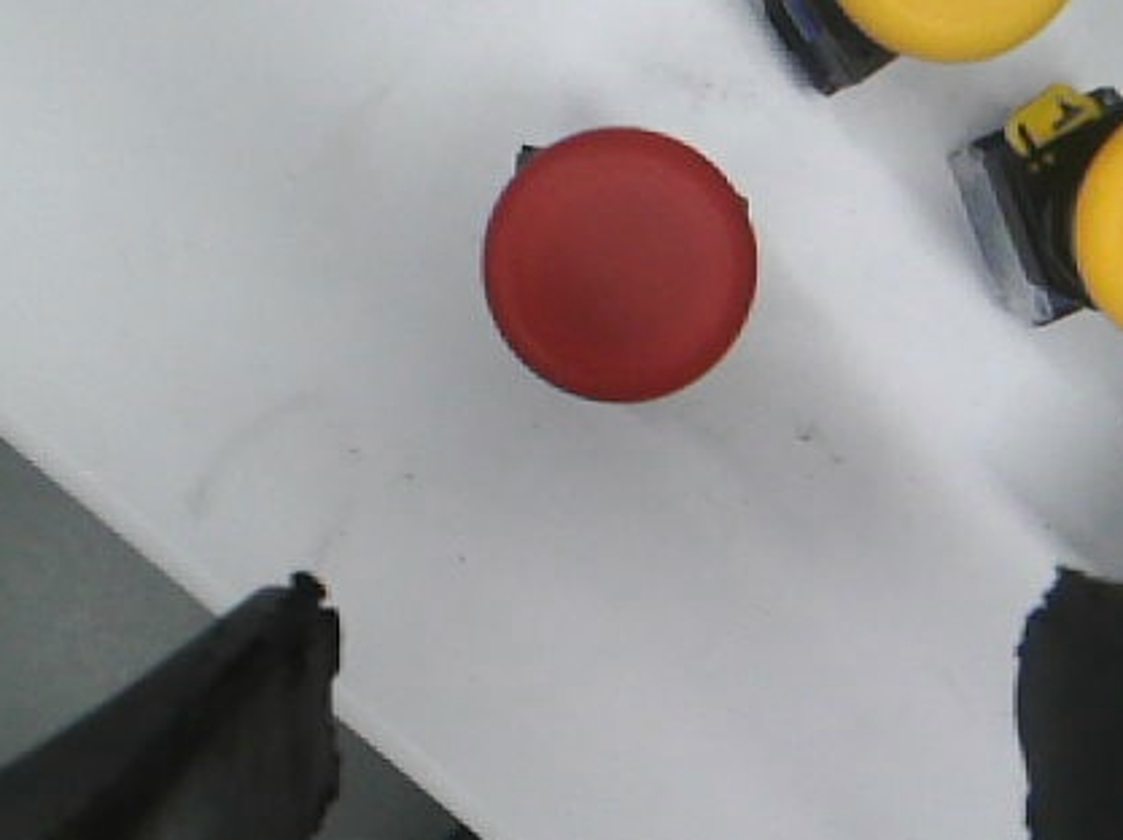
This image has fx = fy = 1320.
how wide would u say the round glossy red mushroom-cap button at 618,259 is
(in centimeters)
Approximately 3.8 centimeters.
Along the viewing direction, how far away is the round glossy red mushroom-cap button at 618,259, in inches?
The round glossy red mushroom-cap button at 618,259 sits about 7.2 inches away.
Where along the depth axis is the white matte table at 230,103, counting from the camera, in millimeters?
Roughly 247 millimeters.
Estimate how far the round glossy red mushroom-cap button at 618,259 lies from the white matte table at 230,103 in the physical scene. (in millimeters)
Just about 105 millimeters.
